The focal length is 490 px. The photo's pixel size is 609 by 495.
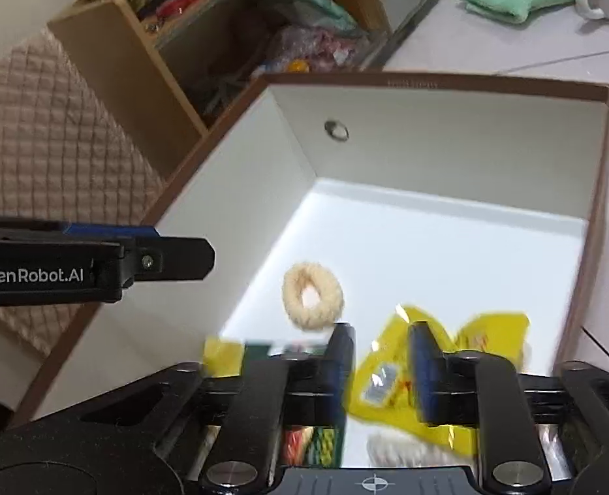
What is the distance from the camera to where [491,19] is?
48.4 centimetres

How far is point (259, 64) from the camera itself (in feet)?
3.56

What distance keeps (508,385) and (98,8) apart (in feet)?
2.67

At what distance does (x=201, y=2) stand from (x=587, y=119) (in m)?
0.73

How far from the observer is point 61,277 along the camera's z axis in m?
0.14

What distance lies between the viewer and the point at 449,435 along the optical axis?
23.5 cm

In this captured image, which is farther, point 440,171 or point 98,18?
point 98,18

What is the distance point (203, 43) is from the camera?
1180 mm

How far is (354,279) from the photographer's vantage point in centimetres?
34.5

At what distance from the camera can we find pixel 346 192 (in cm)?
39.5

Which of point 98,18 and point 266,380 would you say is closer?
point 266,380

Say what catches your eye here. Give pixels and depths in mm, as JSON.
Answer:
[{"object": "box", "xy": [594, 221], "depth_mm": 169}, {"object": "yellow packet", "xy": [393, 358], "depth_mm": 290}]

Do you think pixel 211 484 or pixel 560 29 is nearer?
pixel 211 484

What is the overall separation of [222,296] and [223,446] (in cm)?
29.5

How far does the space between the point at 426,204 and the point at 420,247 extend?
39mm

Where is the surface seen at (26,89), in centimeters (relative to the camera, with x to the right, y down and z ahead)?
(-49.7, -26.2, 72.2)

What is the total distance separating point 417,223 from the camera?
1.151 feet

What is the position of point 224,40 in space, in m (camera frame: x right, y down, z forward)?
(-0.229, -0.553, 1.228)
